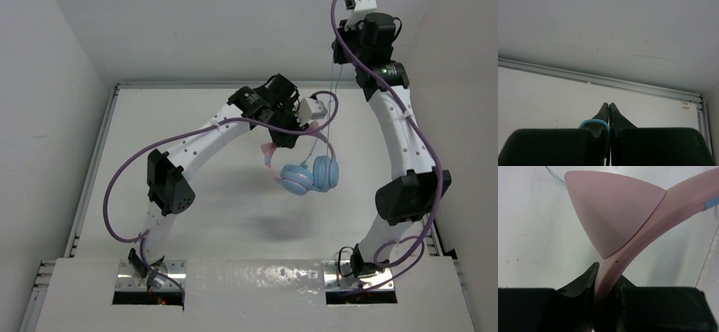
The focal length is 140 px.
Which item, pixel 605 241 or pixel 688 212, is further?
pixel 605 241

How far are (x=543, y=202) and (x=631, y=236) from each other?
32.6 centimetres

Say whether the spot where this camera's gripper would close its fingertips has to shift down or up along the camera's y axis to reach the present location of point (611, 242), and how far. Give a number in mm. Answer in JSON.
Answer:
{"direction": "up", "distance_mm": 21}

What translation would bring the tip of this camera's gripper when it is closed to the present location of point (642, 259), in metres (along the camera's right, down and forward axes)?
(0.094, 0.008, 0.209)

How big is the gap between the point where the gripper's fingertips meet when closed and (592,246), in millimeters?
204

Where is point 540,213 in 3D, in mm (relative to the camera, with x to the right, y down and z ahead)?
(-171, -91, 330)

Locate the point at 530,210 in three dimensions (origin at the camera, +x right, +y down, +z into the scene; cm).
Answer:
(-19.4, -9.8, 32.8)

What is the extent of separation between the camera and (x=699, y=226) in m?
0.350

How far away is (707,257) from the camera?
36.1 cm

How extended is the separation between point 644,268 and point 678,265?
0.092m

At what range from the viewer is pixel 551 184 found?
320 millimetres

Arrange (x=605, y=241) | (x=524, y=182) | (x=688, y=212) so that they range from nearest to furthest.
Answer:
1. (x=688, y=212)
2. (x=605, y=241)
3. (x=524, y=182)

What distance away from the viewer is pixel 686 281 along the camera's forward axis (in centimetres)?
37.2

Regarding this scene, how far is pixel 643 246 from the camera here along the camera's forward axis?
2.80 inches

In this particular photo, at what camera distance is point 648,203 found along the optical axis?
0.073 metres

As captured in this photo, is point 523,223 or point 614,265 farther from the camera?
point 523,223

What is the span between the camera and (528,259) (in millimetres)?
346

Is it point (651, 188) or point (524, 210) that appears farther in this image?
point (524, 210)

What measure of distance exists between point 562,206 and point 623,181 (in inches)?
11.34

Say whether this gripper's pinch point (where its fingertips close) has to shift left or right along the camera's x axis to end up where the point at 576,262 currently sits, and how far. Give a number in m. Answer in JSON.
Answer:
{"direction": "left", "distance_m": 0.079}

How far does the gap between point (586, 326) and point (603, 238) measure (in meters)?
0.053

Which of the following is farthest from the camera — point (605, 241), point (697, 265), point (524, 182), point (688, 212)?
point (697, 265)

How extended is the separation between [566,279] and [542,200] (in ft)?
0.684

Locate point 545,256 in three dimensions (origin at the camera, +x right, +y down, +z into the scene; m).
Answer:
(-0.166, 0.015, 0.347)

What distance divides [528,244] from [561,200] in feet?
0.460

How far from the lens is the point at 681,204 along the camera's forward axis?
65mm

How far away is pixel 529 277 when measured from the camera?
0.354 metres
